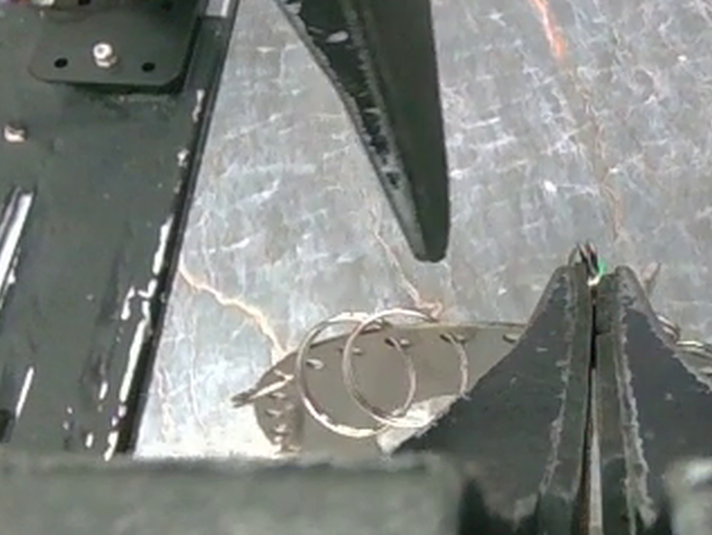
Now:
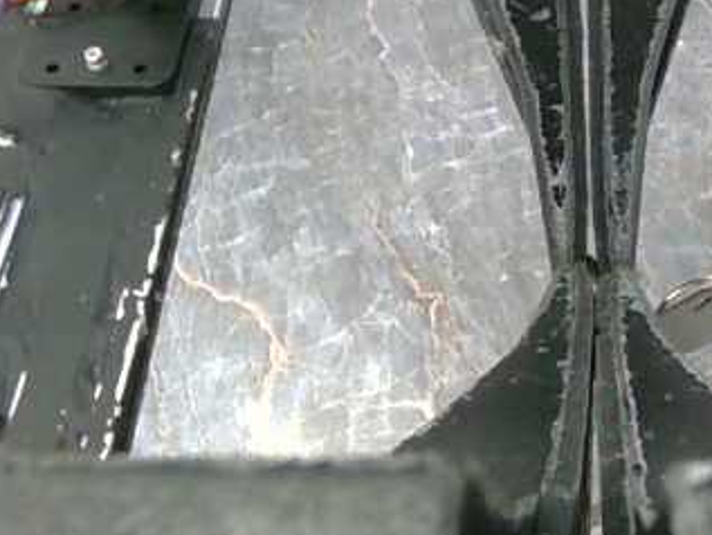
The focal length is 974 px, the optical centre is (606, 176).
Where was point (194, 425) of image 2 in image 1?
[196, 428]
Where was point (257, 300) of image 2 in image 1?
[260, 304]
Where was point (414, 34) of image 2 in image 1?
hidden
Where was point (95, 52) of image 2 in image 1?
[104, 49]
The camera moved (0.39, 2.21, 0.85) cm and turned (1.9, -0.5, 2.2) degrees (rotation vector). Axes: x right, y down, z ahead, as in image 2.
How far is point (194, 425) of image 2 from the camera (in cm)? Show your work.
Same point in image 1: (196, 428)
Lens distortion: small
Without the rotation = (196, 428) rotated by (-1.9, 0.5, -2.2) degrees = (213, 477)
Parallax in y = 477 - 425 = 52 px
Pixels from centre = 477 - 176 = 301 px
Depth = (focal length * move down - pixels from centre * move ahead) / parallax = (974 * 2.21 - 301 * 0.85) / 52 = (2152.54 - 255.85) / 52 = 1896.69 / 52 = 36.5 cm
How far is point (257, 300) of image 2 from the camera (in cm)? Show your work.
Same point in image 1: (260, 304)
Lens distortion: small
Without the rotation = (260, 304) rotated by (-1.9, 0.5, -2.2) degrees = (274, 350)
Parallax in y = 350 - 300 = 50 px
Pixels from centre = 350 - 176 = 174 px
Depth = (focal length * move down - pixels from centre * move ahead) / parallax = (974 * 2.21 - 174 * 0.85) / 50 = (2152.54 - 147.9) / 50 = 2004.64 / 50 = 40.1 cm
